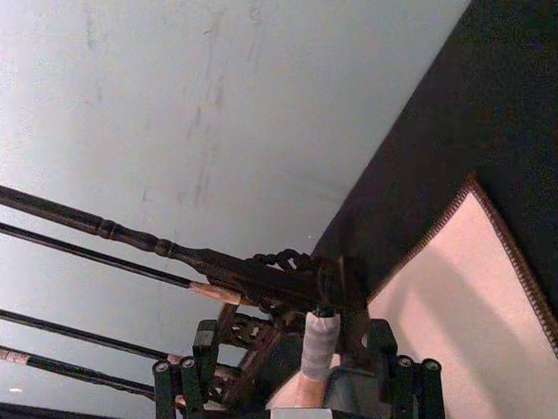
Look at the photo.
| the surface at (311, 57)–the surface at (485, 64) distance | 14 cm |
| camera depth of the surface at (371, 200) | 36 cm |
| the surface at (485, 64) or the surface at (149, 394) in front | The surface at (485, 64) |
